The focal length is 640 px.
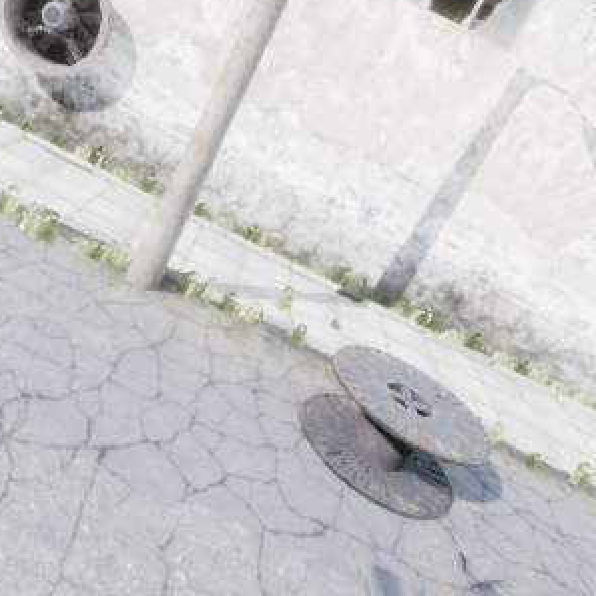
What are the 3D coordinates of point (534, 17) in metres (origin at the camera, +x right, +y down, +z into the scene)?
(4.14, -5.08, 12.07)

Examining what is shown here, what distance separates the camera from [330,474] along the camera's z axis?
760cm

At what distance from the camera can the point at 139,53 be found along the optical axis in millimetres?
12168

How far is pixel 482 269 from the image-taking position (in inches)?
547

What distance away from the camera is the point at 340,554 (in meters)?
6.51

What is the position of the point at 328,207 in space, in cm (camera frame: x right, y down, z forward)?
(53, -188, 1338)

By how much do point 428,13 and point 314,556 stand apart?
32.7ft

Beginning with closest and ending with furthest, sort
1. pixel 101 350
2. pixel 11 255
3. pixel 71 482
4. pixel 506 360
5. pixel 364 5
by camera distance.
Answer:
pixel 71 482 < pixel 101 350 < pixel 11 255 < pixel 364 5 < pixel 506 360

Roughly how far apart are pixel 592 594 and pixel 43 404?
6.69m

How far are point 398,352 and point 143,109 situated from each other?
6.88 metres

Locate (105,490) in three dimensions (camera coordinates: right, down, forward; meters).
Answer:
(-1.71, 1.68, 5.53)

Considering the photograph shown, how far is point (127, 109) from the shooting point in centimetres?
1257

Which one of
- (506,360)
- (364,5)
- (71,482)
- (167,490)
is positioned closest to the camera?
(71,482)

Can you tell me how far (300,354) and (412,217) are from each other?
4856 mm

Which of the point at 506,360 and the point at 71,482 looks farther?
the point at 506,360

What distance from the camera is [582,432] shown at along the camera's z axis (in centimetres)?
1327

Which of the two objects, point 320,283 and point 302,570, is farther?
point 320,283

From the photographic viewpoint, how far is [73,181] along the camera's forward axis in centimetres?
1146

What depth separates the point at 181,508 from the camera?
585cm

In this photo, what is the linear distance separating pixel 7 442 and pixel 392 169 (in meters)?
9.66

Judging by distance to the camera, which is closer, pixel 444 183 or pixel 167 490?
pixel 167 490

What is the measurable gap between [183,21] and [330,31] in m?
2.81

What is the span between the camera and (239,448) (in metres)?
7.10
